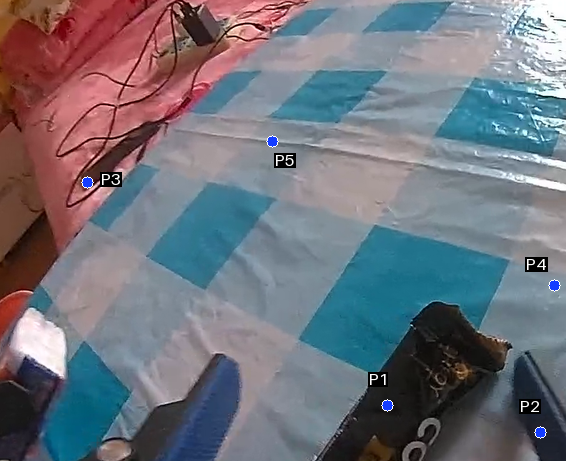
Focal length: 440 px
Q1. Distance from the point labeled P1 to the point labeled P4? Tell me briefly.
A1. 2.7 inches

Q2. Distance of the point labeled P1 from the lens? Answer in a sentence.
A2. It's roughly 4.1 inches from the lens.

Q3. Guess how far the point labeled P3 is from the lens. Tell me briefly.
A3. About 23.9 inches from the camera.

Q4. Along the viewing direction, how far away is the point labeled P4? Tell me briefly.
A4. Estimated at 4.8 inches.

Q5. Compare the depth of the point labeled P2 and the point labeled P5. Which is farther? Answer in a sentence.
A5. I'd go with the point labeled P5.

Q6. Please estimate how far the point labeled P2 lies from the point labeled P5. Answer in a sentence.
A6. My estimate is 8.2 inches.

